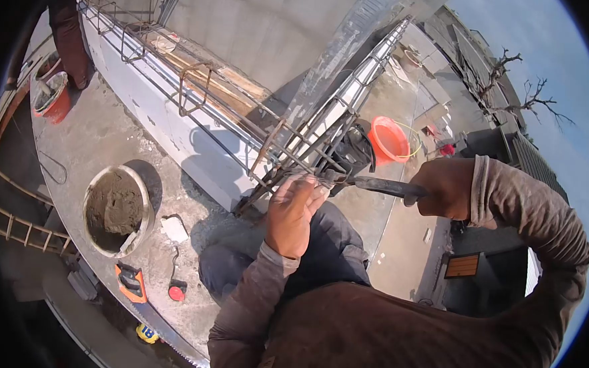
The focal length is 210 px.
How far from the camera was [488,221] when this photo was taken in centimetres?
14.7

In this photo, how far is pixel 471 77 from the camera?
19.443 ft

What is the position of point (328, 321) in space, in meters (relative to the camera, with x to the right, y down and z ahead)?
(0.048, 0.205, 0.252)

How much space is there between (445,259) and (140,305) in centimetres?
780.6

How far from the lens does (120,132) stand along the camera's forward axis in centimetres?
63.0

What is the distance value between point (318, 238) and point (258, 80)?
4.60 metres

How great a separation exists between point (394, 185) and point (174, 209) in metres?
0.74

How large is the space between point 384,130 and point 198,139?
1034mm

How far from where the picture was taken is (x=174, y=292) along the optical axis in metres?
0.56

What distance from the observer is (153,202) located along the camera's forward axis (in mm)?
643

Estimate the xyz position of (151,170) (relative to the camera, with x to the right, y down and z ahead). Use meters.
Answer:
(-0.584, -0.051, 0.686)

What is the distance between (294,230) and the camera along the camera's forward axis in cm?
28.5

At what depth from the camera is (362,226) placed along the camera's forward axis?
3.188ft

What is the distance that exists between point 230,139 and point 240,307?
0.32 meters

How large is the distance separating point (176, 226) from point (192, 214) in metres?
0.08

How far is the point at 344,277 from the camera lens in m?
0.52

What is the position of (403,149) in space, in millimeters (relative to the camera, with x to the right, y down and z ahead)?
(653, -208, 1090)

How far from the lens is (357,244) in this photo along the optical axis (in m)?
0.58
